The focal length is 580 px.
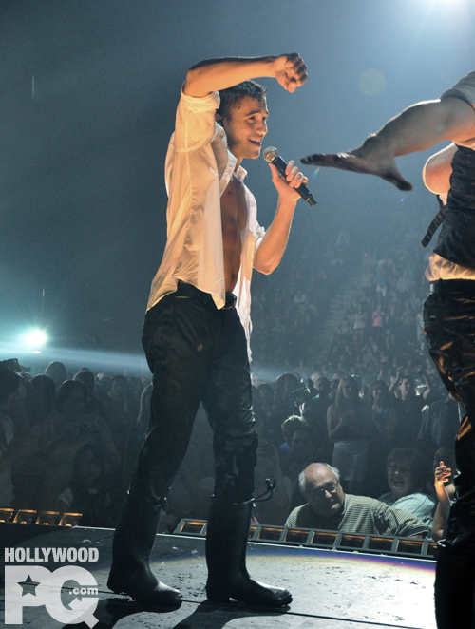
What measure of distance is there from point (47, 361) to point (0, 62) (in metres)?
4.30

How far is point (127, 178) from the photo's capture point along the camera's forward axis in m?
8.30

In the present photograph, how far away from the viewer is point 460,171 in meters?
1.05

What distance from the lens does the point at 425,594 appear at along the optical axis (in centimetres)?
146

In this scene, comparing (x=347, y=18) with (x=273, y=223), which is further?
(x=347, y=18)

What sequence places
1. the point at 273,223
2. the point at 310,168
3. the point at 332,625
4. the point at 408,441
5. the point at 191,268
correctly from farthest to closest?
the point at 310,168 → the point at 408,441 → the point at 273,223 → the point at 191,268 → the point at 332,625

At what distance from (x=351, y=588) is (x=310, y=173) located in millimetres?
9245

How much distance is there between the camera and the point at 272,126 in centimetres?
960

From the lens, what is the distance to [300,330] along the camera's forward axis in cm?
881

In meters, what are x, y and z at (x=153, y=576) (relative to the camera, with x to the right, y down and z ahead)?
(-0.20, 0.64, 1.41)

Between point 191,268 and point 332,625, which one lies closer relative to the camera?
point 332,625

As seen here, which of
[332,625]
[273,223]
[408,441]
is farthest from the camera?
[408,441]

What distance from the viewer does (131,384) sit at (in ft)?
16.9

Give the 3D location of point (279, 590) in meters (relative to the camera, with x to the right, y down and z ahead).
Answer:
(0.10, 0.68, 1.43)

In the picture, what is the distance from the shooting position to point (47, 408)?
13.4 ft

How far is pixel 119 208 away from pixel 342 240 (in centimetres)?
446

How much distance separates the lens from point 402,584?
1541 millimetres

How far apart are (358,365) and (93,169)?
4.37m

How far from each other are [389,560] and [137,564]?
2.75 feet

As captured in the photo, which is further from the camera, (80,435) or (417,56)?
(417,56)

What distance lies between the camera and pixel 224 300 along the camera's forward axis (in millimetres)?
1524

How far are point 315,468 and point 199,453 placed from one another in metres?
0.88

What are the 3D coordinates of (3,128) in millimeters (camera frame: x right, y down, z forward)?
(-2559, -2030, 6320)
